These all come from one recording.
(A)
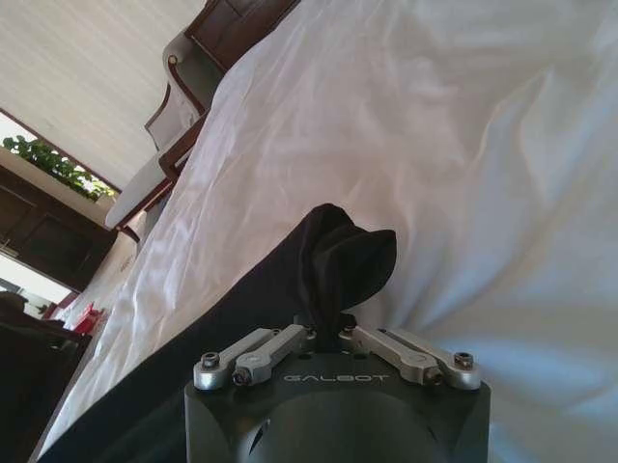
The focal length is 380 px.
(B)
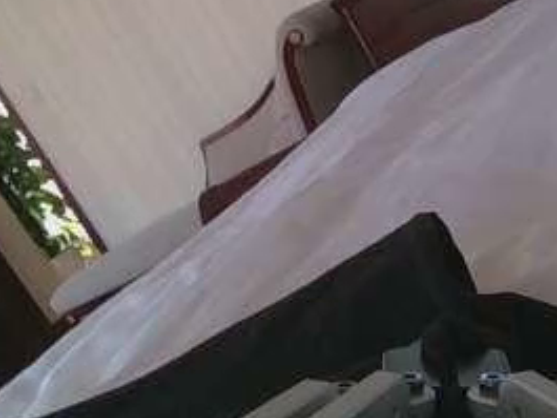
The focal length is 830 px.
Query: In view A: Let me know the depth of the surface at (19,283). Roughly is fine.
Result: Approx. 421 cm.
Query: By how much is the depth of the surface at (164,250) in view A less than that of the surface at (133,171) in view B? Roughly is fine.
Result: 387 cm.
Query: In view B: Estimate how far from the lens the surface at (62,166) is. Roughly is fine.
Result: Approx. 470 cm.
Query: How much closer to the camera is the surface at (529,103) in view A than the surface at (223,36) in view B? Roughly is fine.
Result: 373 cm.
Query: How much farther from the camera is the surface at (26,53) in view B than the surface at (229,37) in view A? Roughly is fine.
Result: 177 cm.
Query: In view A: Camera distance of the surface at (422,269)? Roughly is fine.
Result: Approx. 26 cm.
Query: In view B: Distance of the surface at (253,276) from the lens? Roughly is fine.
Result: Approx. 57 cm.
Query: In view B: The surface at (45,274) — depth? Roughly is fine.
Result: Approx. 547 cm.
